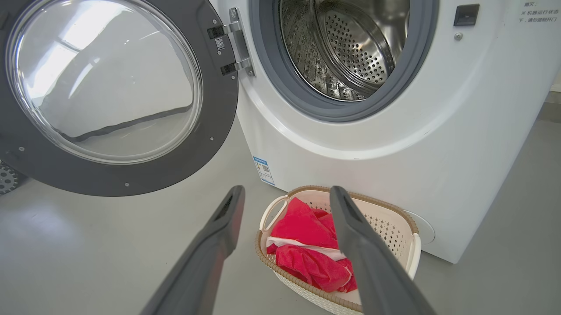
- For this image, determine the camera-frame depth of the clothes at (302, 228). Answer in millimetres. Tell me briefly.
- Looks like 457 mm.
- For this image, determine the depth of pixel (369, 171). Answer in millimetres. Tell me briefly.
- Looks like 443 mm.
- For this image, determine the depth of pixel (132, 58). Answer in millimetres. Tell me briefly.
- Looks like 395 mm.
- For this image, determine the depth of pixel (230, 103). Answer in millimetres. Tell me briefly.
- Looks like 515 mm.
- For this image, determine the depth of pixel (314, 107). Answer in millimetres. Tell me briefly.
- Looks like 468 mm.
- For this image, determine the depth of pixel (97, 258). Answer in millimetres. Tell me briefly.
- Looks like 696 mm.
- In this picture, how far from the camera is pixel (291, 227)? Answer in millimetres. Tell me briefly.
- 467 mm from the camera.
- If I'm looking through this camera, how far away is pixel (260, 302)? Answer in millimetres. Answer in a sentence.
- Pixel (260, 302) sits about 493 mm away.
